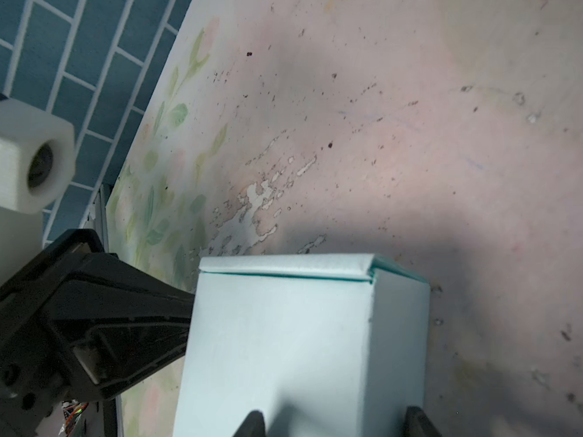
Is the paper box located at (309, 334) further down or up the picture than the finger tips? Up.
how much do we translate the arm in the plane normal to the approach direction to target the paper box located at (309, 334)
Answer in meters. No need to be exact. Left: 0.00 m, up: 0.03 m.
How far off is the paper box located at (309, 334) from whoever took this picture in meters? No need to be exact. About 0.09 m.
